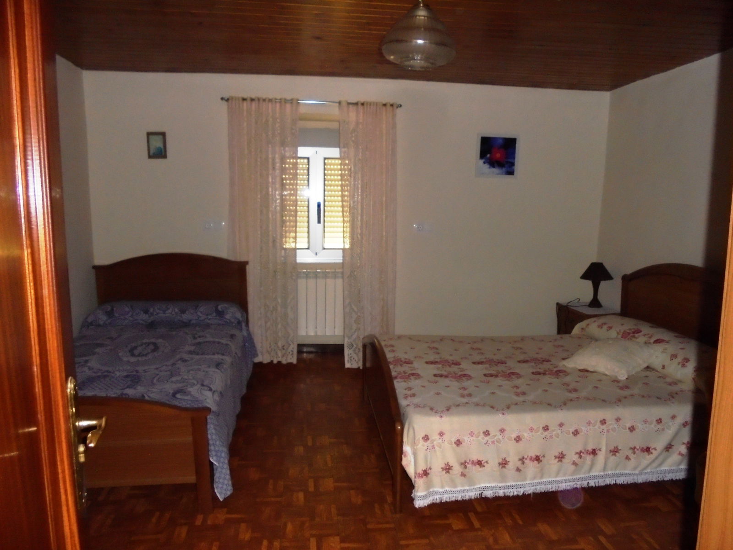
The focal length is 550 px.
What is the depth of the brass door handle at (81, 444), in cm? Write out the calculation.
Endpoints: (70, 376), (82, 510)
Real size: about 22.9 cm
Size in the image = sqrt((82 - 70)^2 + (510 - 376)^2) = 135 px
Distance = focal length * real size / size in the image = 550 * 22.9 / 135 = 93.3 cm
